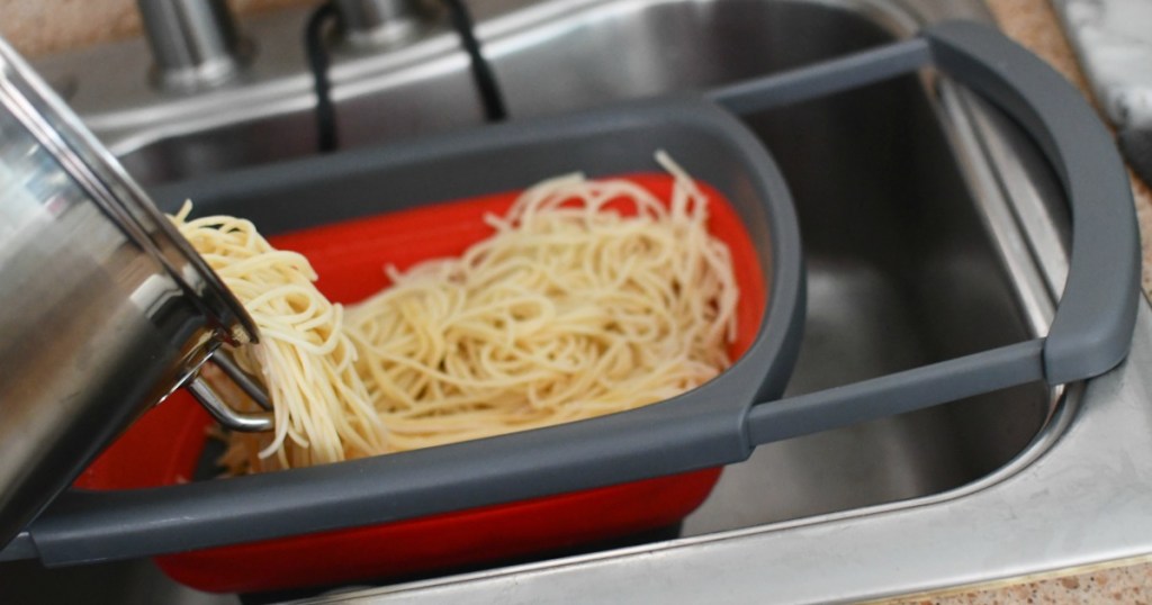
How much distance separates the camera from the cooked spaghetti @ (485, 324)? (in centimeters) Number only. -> 71.0
